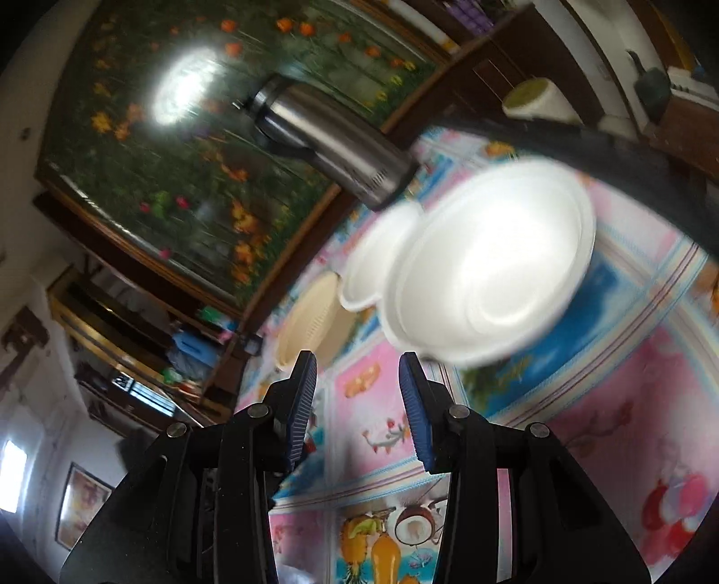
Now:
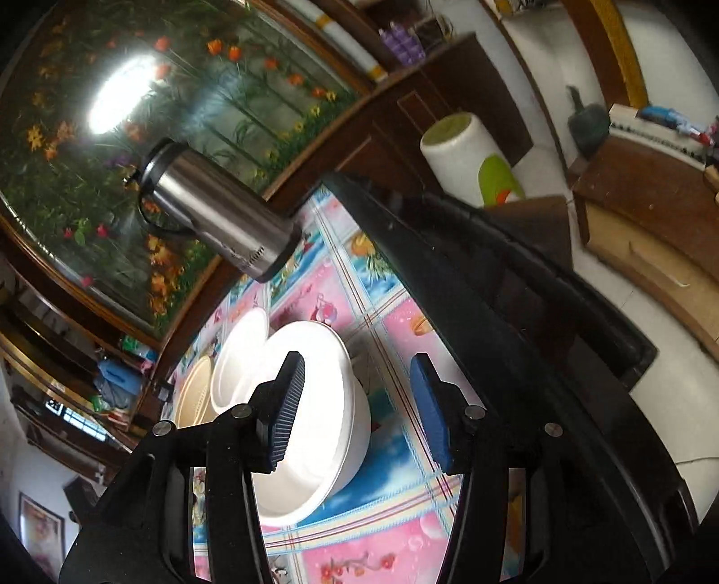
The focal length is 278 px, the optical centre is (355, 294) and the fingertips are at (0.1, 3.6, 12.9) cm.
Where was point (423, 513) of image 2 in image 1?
[651, 331]
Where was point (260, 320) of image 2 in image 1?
[407, 209]
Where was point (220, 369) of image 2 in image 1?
[351, 273]
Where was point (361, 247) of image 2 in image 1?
[498, 149]
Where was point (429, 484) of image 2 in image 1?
[648, 296]
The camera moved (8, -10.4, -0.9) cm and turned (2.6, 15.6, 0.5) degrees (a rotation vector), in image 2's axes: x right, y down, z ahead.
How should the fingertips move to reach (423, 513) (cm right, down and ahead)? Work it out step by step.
In image 1: (651, 331)
Lens distortion: too large to triangulate
Depth by eye ≈ 11.8 cm
Right of the camera ≈ 3.8 cm
Down from the camera ≈ 12.5 cm
Offset = (right, down, depth) − fingertips = (3.8, 12.5, 11.8) − (0.1, 3.6, 12.9) = (3.7, 8.9, -1.1) cm
Would the fingertips close on that exact spot? no
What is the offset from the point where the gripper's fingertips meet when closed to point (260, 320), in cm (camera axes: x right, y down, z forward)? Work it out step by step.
In image 1: (407, 209)
Lens distortion: small
With the camera's turn undone = (407, 209) rotated by (-2.6, -15.6, -0.5) degrees = (330, 224)
Disparity in y = 224 − 320 = -96 px
Pixels from centre = 224 − 294 = -70 px
Depth = (focal length × move down − pixels from centre × move ahead) / disparity = (278 × (-10.4) − (-70) × (-0.9)) / (-96) = (-2891.2 − 63) / (-96) = -2954.2 / (-96) = 30.8 cm
Right of the camera ≈ -11.0 cm
Down from the camera ≈ 3.1 cm
Offset = (right, down, depth) − fingertips = (-11.0, 3.1, 30.8) − (0.1, 3.6, 12.9) = (-11.1, -0.5, 17.9) cm
Would the fingertips close on that exact spot? no
